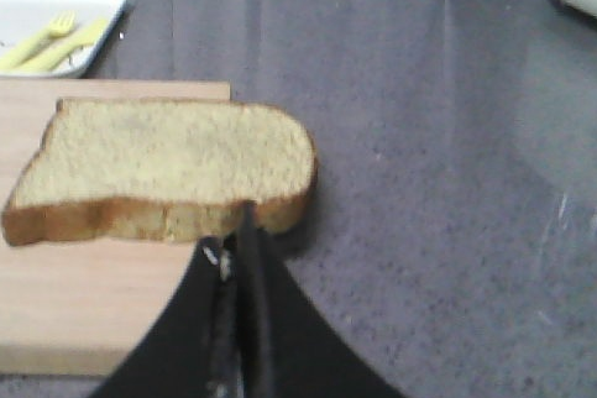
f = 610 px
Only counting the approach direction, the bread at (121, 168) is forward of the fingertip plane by 163 mm.
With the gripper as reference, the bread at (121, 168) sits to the left.
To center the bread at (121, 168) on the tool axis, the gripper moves 53 mm left and 54 mm down.
